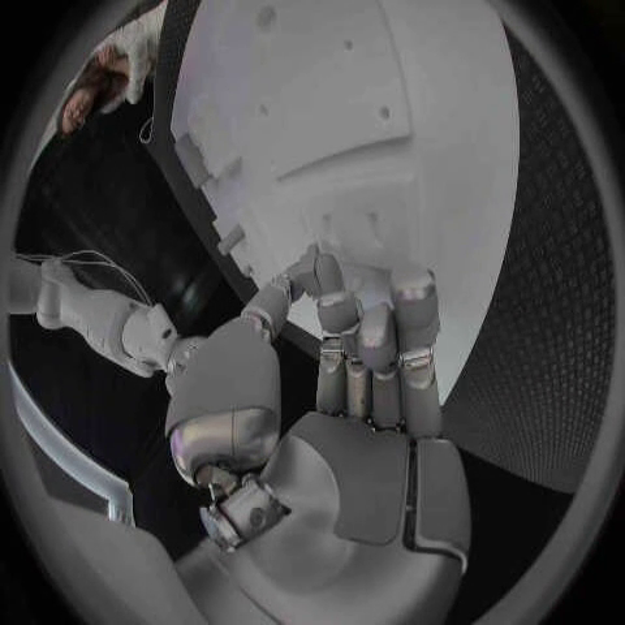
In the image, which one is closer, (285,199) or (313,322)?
(285,199)

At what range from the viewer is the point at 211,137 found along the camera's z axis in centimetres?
12.6

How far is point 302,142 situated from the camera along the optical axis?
9.2 cm

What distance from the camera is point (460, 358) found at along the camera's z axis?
0.12 meters

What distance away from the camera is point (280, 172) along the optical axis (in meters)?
0.12

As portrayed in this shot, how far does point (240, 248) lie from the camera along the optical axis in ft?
0.85

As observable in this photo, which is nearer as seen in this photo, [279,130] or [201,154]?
[279,130]

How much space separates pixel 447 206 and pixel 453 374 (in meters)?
0.14

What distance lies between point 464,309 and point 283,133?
0.520 feet

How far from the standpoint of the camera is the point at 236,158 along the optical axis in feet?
0.45

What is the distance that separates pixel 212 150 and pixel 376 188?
17.5 centimetres

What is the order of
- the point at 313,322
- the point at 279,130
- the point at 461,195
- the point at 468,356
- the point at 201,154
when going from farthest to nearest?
the point at 313,322 > the point at 201,154 > the point at 468,356 > the point at 279,130 > the point at 461,195

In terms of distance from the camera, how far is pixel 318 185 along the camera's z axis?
0.12 m

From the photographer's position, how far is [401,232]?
92 millimetres

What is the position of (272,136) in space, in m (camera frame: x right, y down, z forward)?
(-0.031, -0.102, 0.101)

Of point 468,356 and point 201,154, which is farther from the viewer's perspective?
point 201,154

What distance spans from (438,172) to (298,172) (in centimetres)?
9.6

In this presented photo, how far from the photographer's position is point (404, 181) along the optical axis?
0.07 meters

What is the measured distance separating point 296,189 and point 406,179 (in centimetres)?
8.9

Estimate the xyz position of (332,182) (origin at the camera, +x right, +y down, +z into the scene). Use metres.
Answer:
(0.012, -0.070, 0.107)

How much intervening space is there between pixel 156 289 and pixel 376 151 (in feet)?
3.91

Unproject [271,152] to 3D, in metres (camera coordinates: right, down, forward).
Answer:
(-0.033, -0.098, 0.112)

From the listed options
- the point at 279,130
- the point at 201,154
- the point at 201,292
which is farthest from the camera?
the point at 201,292
